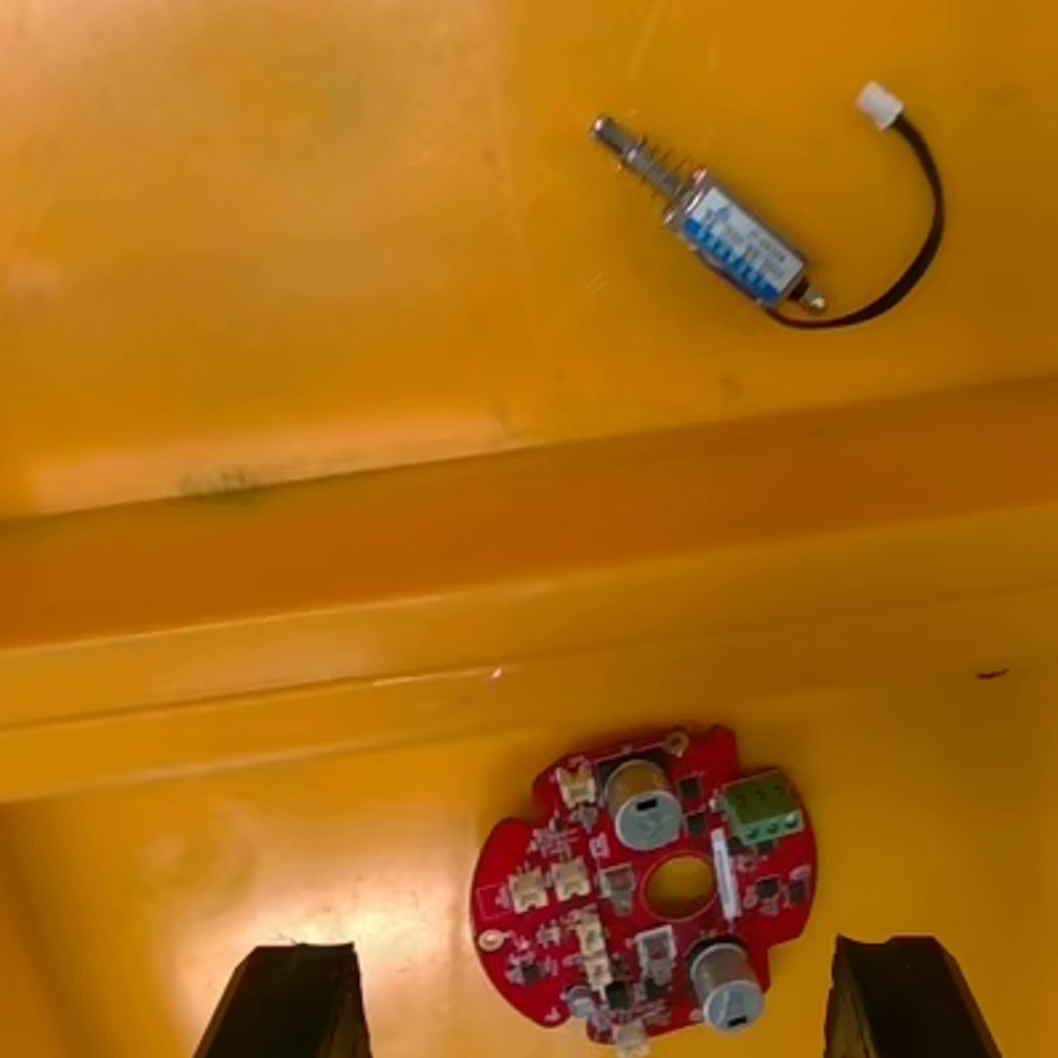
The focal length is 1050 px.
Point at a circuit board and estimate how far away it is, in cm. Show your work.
Location: (576, 907)
Edges: (474, 942), (813, 845)
Size in the image = sqrt((813 - 474)**2 + (942 - 845)**2) = 353 px
True size ~ 9.1 cm
Depth = focal length * true size / size in the image = 1050 * 9.1 / 353 = 27.1 cm
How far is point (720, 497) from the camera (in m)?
0.208
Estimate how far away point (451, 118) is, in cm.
22.1
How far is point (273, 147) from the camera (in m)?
0.221
